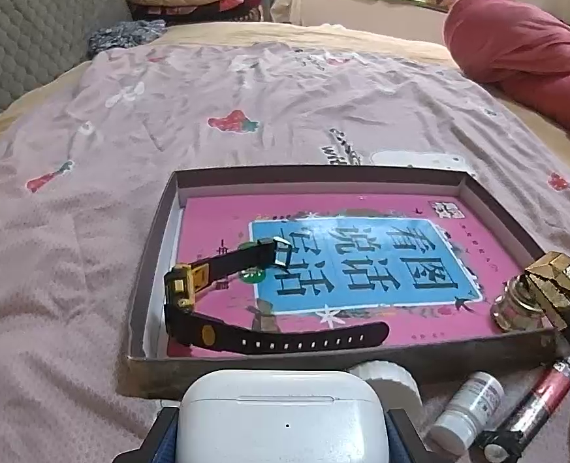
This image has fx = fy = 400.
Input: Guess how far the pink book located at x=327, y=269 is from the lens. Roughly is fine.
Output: Maybe 30 centimetres.
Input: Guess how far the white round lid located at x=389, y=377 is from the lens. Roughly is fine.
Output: Maybe 18 centimetres.
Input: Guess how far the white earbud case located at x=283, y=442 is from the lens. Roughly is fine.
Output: Maybe 9 centimetres.
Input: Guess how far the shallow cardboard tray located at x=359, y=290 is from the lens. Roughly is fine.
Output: Maybe 28 centimetres.
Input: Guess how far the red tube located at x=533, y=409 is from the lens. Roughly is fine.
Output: Maybe 20 centimetres.
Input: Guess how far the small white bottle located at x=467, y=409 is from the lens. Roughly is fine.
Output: Maybe 19 centimetres.
